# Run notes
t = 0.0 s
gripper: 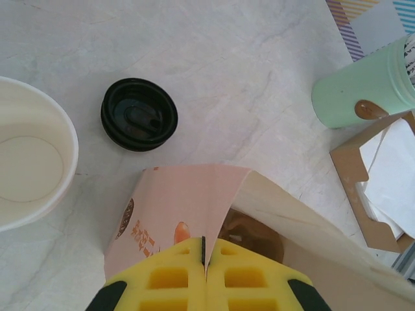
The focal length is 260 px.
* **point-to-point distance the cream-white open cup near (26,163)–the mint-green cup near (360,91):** 45.7 centimeters
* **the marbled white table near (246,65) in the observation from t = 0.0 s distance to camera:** 42.5 centimeters
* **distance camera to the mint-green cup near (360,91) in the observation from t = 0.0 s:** 39.9 centimeters
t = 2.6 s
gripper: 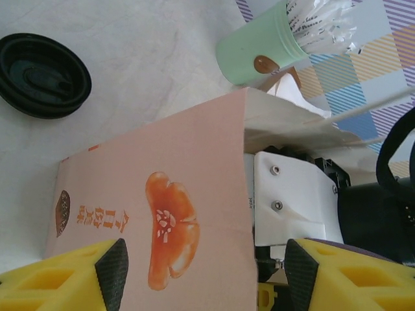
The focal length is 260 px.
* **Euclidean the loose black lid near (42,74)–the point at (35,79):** 1.2 centimeters
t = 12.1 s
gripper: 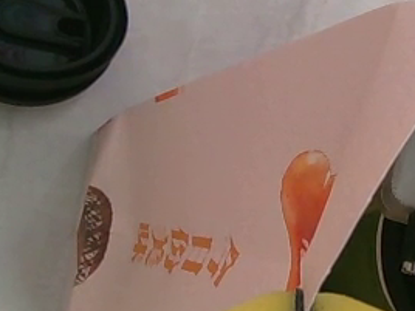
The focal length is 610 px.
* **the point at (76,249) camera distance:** 30.5 centimeters
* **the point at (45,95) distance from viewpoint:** 29.5 centimeters
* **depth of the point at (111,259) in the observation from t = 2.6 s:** 7.9 centimeters
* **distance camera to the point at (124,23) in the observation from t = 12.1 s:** 31.0 centimeters
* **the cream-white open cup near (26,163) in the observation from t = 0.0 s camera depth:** 23.4 centimeters
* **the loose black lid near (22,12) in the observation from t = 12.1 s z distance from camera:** 30.8 centimeters
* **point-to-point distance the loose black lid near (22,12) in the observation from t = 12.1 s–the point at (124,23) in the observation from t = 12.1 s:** 4.9 centimeters
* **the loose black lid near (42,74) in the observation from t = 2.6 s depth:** 27.5 centimeters
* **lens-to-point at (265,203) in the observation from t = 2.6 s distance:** 13.2 centimeters
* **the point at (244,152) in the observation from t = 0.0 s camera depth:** 39.8 centimeters
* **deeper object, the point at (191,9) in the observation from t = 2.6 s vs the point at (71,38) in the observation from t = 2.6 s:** the point at (191,9) in the observation from t = 2.6 s
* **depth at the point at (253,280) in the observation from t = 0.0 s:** 7.2 centimeters
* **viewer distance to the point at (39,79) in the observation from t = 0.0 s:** 29.1 centimeters
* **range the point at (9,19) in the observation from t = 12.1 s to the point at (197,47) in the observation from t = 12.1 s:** 10.8 centimeters
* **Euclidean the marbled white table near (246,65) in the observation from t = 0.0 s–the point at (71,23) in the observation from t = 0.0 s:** 26.2 centimeters
